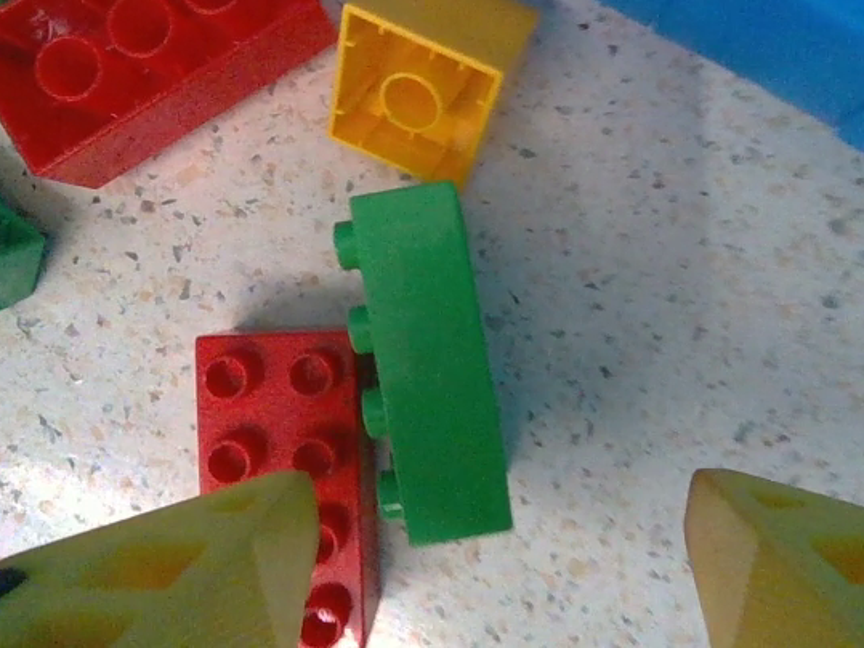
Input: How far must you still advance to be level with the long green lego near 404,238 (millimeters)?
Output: Along the gripper's pointing direction, the long green lego near 404,238 lies ahead of the fingertips by 34 mm.
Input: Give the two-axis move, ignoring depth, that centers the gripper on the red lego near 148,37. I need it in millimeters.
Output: The alignment correction needed for the red lego near 148,37 in the gripper frame is 70 mm to the left and 59 mm up.
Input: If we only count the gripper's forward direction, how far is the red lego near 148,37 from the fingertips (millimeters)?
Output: Looking down the gripper's axis, the fingertips are behind the red lego near 148,37 by 63 mm.
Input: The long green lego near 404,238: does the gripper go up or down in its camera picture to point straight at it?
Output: In the wrist camera image, pointing straight at the long green lego near 404,238 requires the gripper to move up.
